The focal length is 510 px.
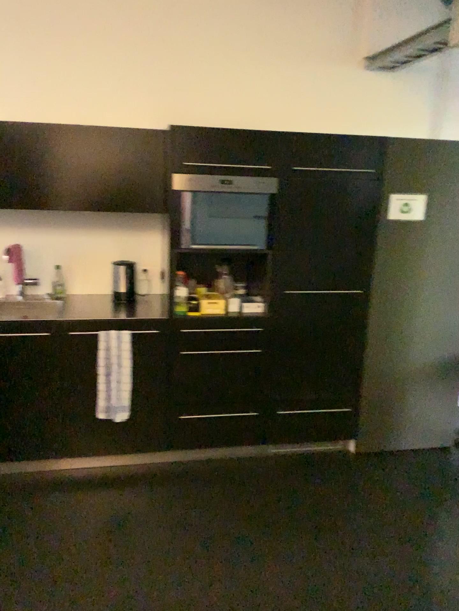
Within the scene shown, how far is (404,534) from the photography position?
2.41 metres

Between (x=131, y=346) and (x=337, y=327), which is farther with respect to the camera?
(x=337, y=327)

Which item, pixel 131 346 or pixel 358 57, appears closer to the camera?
pixel 131 346

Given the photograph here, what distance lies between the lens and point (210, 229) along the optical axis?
2660 mm

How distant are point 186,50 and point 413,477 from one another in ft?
9.26

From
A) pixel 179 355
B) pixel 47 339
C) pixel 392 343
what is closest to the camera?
pixel 47 339

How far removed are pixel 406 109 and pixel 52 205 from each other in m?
2.34

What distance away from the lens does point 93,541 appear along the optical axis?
7.45 feet

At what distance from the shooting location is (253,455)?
3.02 metres

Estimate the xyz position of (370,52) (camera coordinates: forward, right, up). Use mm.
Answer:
(3193, 895, 1554)

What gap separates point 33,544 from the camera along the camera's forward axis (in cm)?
224

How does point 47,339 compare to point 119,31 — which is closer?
point 47,339

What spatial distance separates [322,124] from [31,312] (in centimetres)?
212

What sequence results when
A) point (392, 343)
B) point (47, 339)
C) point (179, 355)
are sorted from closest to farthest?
point (47, 339) < point (179, 355) < point (392, 343)

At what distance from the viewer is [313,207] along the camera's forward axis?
9.03 ft

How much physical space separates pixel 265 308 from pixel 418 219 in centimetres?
101

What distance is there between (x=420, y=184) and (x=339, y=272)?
66 cm

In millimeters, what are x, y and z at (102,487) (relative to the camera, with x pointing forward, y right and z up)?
(2697, -669, -1003)

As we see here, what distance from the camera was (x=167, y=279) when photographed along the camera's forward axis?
2727 millimetres

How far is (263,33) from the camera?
307 centimetres

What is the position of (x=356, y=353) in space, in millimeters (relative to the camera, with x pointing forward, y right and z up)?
(3008, 758, -324)

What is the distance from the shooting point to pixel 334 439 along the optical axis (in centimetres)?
311

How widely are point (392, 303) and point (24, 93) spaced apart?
2.44m
